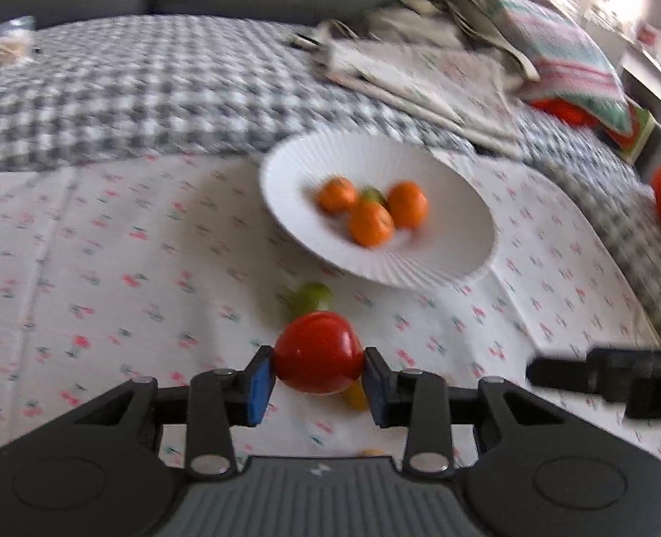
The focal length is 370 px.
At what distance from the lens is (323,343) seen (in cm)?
13.3

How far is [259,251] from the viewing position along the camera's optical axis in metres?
0.291

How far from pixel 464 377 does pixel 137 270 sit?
0.256 metres

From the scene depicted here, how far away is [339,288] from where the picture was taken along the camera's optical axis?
283 mm

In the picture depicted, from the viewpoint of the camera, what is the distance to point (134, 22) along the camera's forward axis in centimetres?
54.5

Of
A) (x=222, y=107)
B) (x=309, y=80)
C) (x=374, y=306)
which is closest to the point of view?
(x=374, y=306)

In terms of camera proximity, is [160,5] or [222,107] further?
[160,5]

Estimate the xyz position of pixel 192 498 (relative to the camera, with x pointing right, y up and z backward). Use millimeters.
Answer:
(-22, -38, -50)

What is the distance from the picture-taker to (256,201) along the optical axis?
329 millimetres

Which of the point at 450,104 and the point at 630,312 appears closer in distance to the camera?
the point at 630,312

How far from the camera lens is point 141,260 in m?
0.261

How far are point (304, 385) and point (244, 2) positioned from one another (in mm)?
823

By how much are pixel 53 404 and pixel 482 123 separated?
572 millimetres

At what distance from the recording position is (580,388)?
4.93 inches

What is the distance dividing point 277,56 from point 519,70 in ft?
1.410

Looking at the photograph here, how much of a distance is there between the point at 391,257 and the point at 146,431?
0.251 m

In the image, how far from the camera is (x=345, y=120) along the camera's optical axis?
1.337 ft

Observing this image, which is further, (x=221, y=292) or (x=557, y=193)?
(x=557, y=193)

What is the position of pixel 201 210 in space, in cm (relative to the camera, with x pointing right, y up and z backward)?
(-11.2, 5.1, -30.8)

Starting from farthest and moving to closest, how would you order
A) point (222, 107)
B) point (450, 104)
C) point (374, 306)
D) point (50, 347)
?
1. point (450, 104)
2. point (222, 107)
3. point (374, 306)
4. point (50, 347)

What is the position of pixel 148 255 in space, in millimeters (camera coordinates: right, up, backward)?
(-142, 10, -266)

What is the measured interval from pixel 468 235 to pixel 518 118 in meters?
0.378

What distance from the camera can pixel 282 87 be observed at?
15.74 inches
